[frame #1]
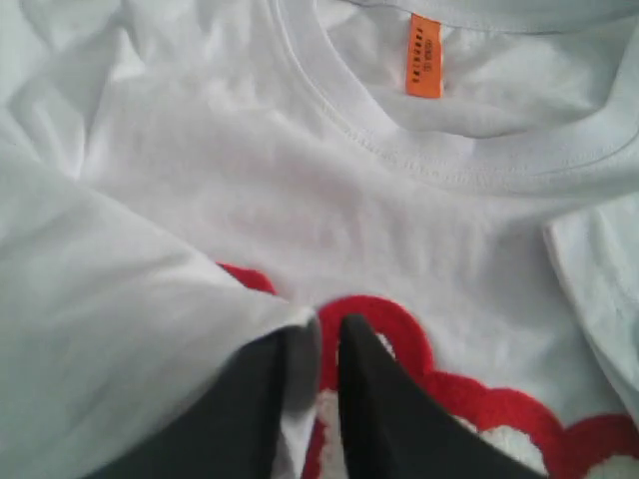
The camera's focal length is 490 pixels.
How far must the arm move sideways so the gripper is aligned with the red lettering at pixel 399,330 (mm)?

27 mm right

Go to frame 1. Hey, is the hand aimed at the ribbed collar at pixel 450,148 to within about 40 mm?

no

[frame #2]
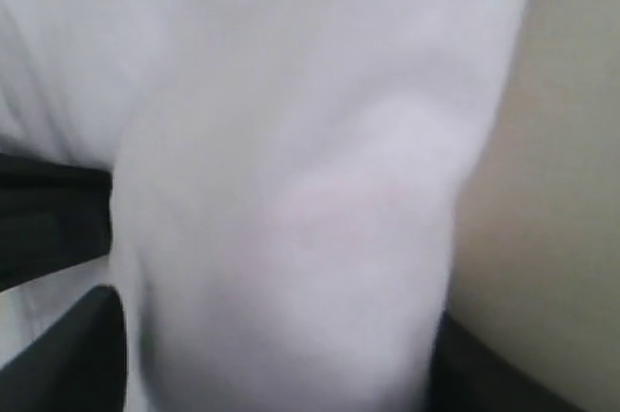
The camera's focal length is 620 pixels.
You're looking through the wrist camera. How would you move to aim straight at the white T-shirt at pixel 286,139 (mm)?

5 mm right, then 41 mm up

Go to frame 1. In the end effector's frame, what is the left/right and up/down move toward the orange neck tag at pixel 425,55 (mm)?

49 mm right, then 63 mm up

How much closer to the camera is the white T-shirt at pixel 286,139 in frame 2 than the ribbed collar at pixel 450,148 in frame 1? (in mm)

91 mm

